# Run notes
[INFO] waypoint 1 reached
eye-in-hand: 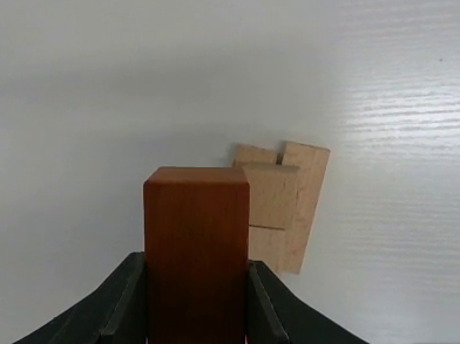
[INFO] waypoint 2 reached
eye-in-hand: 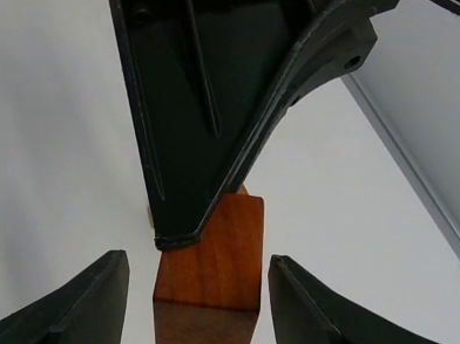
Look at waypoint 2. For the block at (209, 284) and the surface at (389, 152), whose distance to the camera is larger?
The surface at (389, 152)
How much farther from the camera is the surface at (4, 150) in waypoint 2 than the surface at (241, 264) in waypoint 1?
11.9 in
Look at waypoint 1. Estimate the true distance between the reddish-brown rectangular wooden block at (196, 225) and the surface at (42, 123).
Around 8.6 in
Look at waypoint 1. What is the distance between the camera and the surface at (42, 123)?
Around 12.0 in
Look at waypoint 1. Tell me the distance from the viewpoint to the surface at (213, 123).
Around 11.2 in
